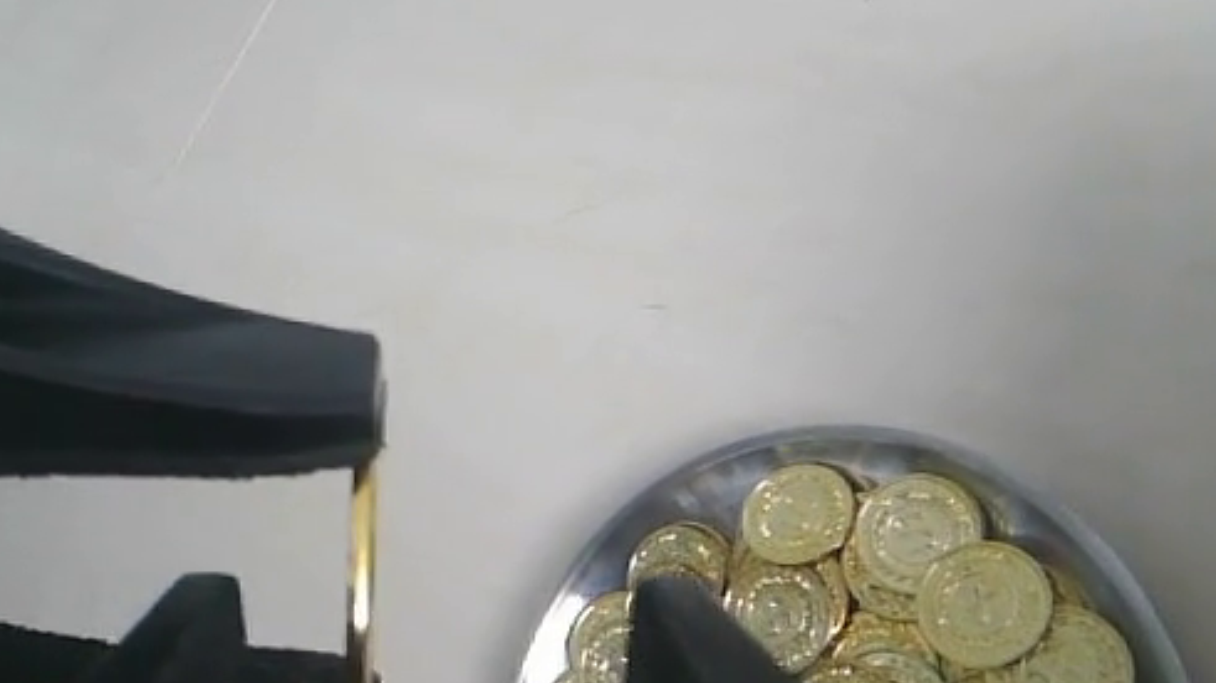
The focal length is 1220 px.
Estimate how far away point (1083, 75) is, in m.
0.390
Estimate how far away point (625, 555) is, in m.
0.410
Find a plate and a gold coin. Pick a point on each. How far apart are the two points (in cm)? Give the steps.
Plate: pixel (702, 491), depth ≈ 39.7 cm
Gold coin: pixel (984, 597), depth ≈ 32.1 cm
Gap across the image ≈ 5.9 cm
Depth gap = 39.7 − 32.1 = 7.6 cm
Straight-line distance = √(gap across the image² + depth gap²) = √(5.9² + 7.6²) = 9.6 cm
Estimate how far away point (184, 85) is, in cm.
84.3
